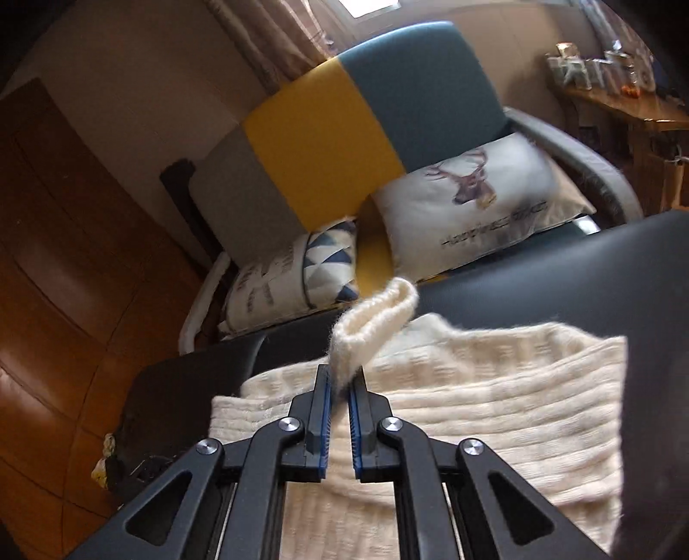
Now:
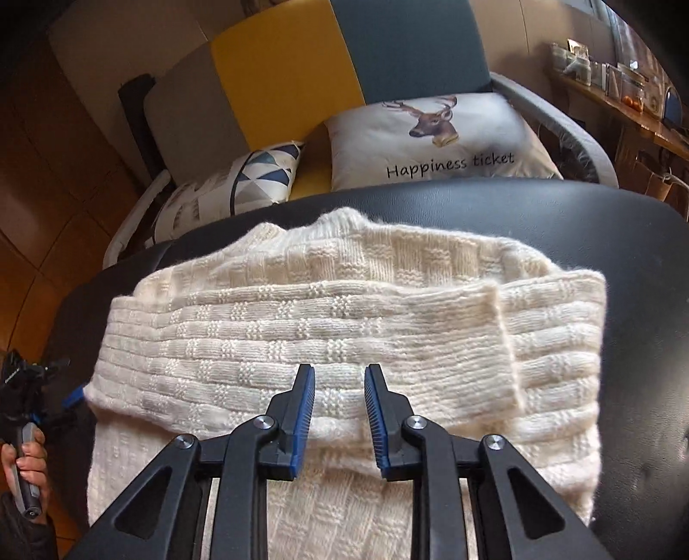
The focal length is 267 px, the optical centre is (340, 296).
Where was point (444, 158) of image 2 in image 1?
[489, 219]
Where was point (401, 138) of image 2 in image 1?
[447, 207]
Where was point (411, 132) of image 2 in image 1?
[455, 200]
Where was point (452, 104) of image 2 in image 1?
[483, 160]
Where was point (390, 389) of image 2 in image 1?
hidden
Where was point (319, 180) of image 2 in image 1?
[379, 254]
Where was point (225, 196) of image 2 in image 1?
[296, 282]
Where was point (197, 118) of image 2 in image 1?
[248, 203]
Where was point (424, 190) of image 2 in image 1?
[485, 280]
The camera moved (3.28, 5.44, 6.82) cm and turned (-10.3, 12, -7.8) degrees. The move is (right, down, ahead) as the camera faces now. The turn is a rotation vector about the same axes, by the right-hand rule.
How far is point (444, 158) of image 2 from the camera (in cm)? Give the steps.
Match in image 1: (489, 219)
Lens distortion: too large to triangulate
Depth ≈ 44.5 cm
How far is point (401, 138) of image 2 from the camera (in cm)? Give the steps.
Match in image 1: (447, 207)
Lens distortion: too large to triangulate
Depth ≈ 46.8 cm
